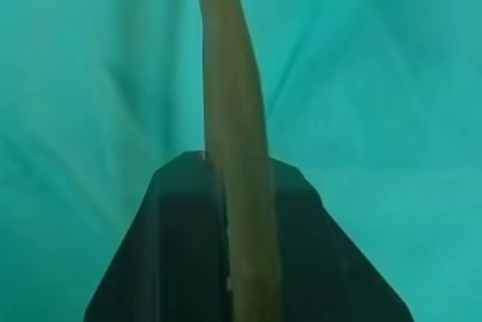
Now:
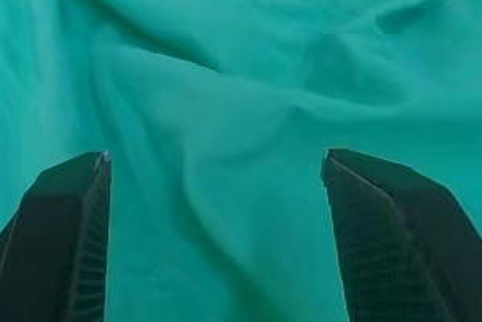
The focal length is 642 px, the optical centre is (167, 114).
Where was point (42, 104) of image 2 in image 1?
out of view
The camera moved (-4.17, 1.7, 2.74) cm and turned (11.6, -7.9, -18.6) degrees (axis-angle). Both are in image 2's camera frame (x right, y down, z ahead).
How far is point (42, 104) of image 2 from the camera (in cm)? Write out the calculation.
In image 1: out of view, so can't triangulate
Depth by eye ≈ 17.9 cm
